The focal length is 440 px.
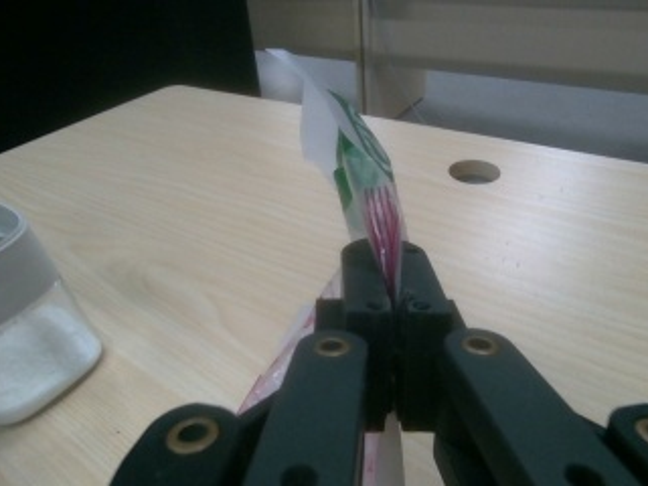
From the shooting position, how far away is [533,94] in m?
2.166

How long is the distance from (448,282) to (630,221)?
6.82 inches

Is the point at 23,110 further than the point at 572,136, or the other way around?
the point at 572,136

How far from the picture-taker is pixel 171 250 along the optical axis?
14.89 inches

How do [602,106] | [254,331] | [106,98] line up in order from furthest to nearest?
[602,106] → [106,98] → [254,331]

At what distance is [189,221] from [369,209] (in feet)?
1.080

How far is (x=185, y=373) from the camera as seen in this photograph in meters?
0.276

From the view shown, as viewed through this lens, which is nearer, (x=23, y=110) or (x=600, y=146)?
(x=23, y=110)

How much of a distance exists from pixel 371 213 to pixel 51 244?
1.281 feet

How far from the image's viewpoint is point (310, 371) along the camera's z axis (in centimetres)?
6.4

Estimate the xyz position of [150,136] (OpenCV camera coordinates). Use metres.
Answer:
(-0.224, -0.138, 0.577)

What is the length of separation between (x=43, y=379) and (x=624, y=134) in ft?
6.763

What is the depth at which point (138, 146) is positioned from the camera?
553 mm

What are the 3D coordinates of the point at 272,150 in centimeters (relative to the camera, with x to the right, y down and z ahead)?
(-5.9, -10.6, 51.0)

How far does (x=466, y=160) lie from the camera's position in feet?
1.503

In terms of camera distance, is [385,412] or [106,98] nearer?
[385,412]

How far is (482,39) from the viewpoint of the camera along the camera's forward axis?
1.504 meters

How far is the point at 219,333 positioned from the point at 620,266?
0.959 ft

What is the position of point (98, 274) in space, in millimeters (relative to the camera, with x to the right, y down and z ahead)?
(-182, 25, 361)

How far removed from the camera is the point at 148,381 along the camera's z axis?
0.897 ft

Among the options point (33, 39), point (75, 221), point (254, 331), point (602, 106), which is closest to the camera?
point (254, 331)

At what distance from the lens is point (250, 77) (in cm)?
151.3

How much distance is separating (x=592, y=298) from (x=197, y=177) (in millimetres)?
383
